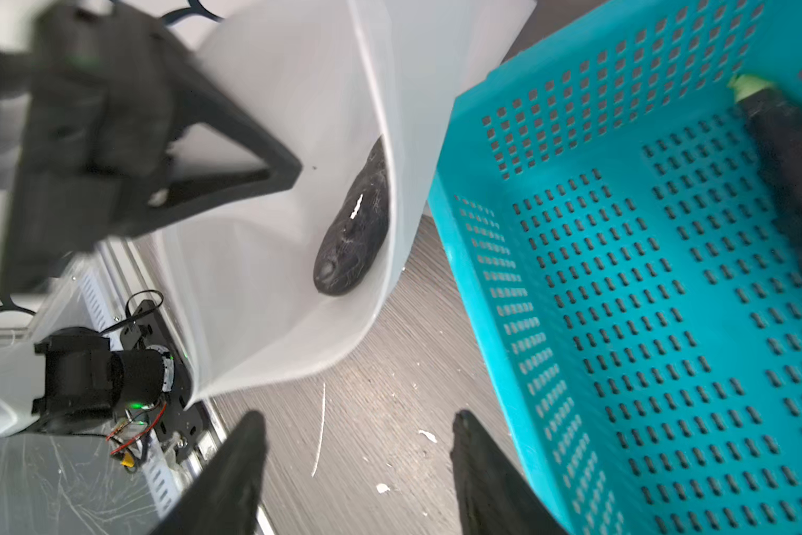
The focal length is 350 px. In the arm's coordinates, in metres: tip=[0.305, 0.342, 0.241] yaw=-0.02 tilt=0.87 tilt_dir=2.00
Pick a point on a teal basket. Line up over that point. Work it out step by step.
Teal basket: pixel (537, 134)
Going straight down, the gripper lands at: (497, 371)
Error right in the picture ~ 0.051 m
Error up in the picture ~ 0.157 m
Picture right, in the arm's axes = (cos(yaw), sin(yaw)) = (cos(-0.02), sin(-0.02)) = (1.000, -0.020)
Picture up, in the arm's axes = (-sin(yaw), cos(yaw)) = (0.020, 1.000)
Move = error right * picture right + error up * picture up = 0.051 * (1.000, -0.020) + 0.157 * (0.020, 1.000) = (0.054, 0.156) m
Goal = tip + move = (0.305, 0.342) + (0.054, 0.156) = (0.359, 0.498) m
Distance to move = sqrt(0.054**2 + 0.156**2) = 0.165 m
Lined up before the move (within 0.02 m)? 0.165 >= 0.02, so no
